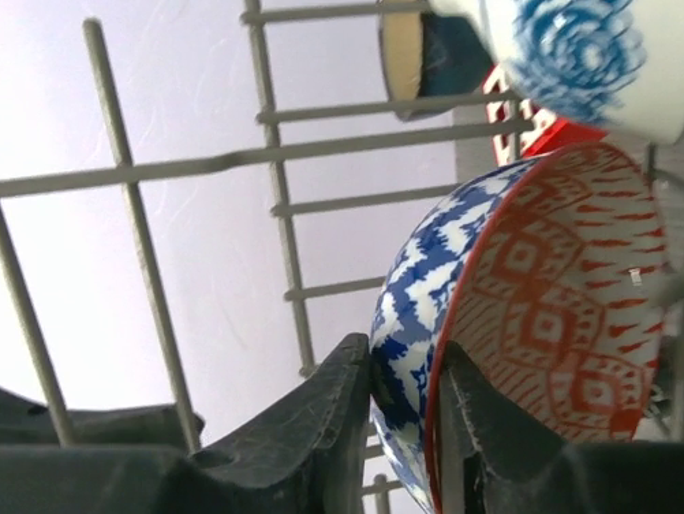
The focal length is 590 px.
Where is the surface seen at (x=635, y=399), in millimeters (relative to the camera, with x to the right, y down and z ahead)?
(96, 47, 181)

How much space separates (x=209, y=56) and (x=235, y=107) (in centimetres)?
4.8

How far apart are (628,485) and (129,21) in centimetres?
59.2

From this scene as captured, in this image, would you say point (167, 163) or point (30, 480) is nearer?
point (30, 480)

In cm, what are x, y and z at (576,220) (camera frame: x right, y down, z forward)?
(7.1, -1.1, 17.2)

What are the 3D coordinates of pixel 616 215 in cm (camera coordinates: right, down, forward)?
(8.3, -1.3, 17.0)

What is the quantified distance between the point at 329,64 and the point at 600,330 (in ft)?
1.471

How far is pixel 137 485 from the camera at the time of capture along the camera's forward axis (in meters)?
0.034

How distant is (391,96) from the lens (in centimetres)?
44.1

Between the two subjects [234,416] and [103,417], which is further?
[234,416]

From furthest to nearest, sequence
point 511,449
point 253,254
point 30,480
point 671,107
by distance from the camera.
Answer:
point 253,254
point 671,107
point 511,449
point 30,480

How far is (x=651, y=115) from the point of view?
0.111 meters

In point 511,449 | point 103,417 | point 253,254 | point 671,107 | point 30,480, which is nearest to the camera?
point 30,480

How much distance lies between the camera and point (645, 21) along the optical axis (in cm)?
9.4

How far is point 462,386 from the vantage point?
0.105m

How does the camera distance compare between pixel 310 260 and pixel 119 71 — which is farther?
pixel 310 260

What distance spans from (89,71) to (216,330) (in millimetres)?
262

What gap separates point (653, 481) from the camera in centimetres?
3.1

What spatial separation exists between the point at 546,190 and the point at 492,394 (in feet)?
0.275

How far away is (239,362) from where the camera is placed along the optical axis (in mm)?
628

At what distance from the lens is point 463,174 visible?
50.4cm

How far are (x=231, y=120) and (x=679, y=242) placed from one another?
0.436 meters

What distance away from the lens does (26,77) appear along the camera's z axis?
545mm
